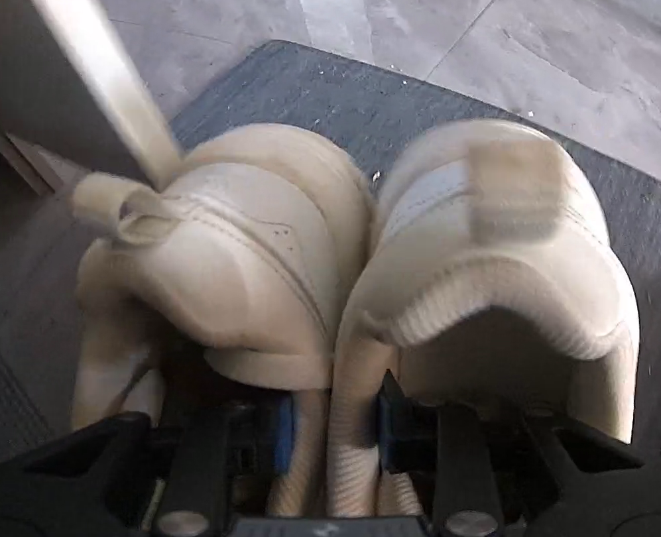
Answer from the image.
Q: Camera-to-surface at column 480, row 503 range, in cm?
A: 6.3 cm
Q: Does the surface at column 658, row 523 lie farther from the camera than the surface at column 629, row 254? (Y/N)
A: N
Q: So how far away from us is the surface at column 402, row 533 in this picture, in cm?
A: 5.7 cm
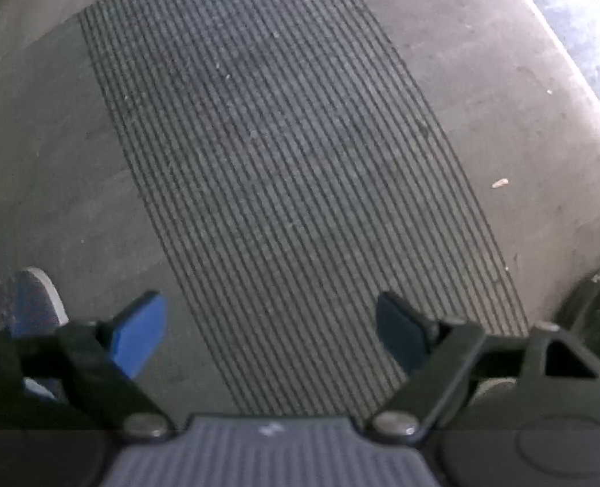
Q: Camera-to-surface at column 313, row 402 range, in cm?
A: 41.8 cm
Q: Does the surface at column 426, row 394 lie farther from the camera than the surface at column 39, row 249? (Y/N)
A: N
Q: So how far away from us is the surface at column 414, row 218 in this picture, in cm?
A: 41.5 cm
